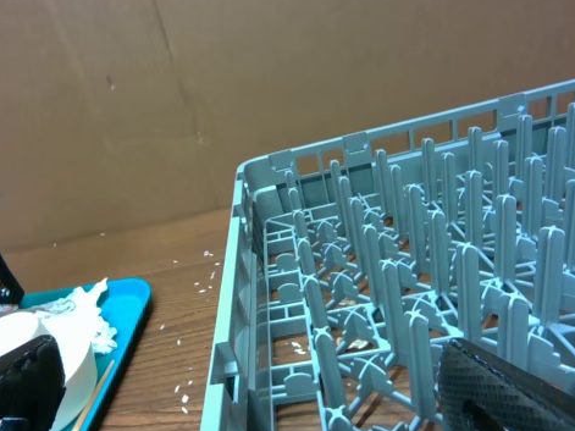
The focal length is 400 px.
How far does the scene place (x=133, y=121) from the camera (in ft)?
1.906

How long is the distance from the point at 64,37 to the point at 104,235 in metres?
0.316

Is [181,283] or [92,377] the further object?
[181,283]

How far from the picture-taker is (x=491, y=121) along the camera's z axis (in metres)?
0.509

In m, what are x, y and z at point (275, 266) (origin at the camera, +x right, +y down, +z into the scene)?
(-0.015, 0.057, 0.441)

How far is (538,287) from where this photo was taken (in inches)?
11.55

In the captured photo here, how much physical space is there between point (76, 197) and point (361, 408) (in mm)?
568

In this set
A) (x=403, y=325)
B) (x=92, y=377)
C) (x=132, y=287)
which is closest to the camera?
(x=403, y=325)

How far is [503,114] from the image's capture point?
49.5 cm

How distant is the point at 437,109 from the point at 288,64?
22.1cm

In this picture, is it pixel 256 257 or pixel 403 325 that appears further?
pixel 256 257

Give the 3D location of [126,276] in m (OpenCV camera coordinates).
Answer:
(-0.218, 0.082, 0.516)

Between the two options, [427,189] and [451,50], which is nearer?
[427,189]

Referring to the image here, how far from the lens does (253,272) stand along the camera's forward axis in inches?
13.90

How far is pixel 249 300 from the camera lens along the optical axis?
30.8 cm

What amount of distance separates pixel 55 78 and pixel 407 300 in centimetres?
55.8

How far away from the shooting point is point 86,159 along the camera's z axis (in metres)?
0.607

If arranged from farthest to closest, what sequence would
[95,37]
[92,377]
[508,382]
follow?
1. [95,37]
2. [92,377]
3. [508,382]

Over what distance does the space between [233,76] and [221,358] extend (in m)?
0.438

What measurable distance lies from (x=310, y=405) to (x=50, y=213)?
581 millimetres

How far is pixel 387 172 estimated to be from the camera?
1.613ft

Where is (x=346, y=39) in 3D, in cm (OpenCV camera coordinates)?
(7.7, -23.6, 53.9)

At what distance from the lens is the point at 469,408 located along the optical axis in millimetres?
88
